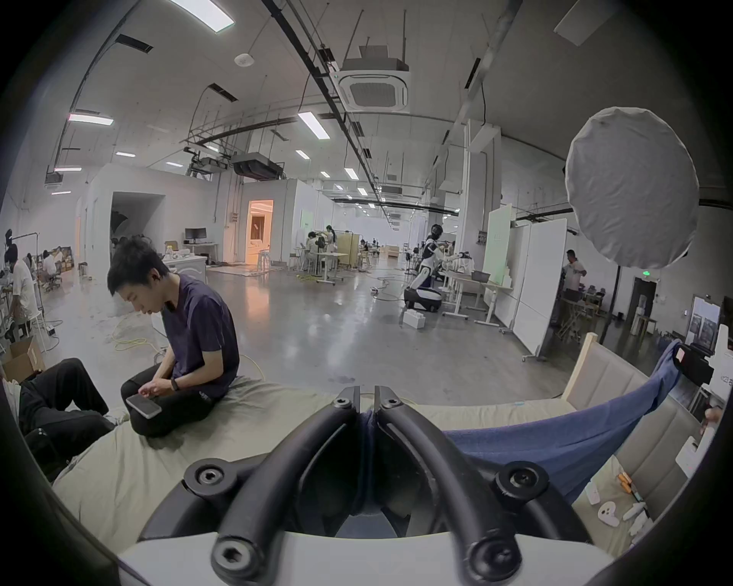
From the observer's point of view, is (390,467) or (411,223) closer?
(390,467)

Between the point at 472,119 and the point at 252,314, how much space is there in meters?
6.301

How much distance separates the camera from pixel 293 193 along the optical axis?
20.141ft

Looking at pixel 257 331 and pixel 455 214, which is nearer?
pixel 257 331

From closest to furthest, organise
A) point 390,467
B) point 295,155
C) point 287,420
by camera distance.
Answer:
point 390,467 < point 287,420 < point 295,155

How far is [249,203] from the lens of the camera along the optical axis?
625.0 centimetres

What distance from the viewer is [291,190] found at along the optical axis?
613.1 centimetres

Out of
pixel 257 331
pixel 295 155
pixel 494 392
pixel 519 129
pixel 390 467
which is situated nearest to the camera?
pixel 390 467

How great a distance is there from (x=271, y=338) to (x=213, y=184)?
655.9 cm

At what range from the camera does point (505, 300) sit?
3.372 metres

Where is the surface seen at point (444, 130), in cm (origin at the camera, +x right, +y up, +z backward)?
(218.8, 464.2, -476.1)

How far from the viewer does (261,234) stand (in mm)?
6663

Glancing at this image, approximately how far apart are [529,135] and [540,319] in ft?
17.854

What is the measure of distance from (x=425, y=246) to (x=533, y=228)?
6.229 ft

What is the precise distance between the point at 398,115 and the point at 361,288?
496.3 cm

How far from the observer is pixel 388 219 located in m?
6.784

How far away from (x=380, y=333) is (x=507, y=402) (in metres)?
1.714

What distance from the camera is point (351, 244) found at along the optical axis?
6.762m

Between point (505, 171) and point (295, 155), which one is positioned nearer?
point (505, 171)

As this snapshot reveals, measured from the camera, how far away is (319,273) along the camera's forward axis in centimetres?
599.6

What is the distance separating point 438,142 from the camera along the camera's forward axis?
17.510ft

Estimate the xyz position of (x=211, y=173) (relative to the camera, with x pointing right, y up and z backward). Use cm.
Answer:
(-515.4, 401.2, -529.9)

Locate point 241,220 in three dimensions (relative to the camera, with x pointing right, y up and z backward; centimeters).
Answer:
(-427.6, 251.5, -638.0)
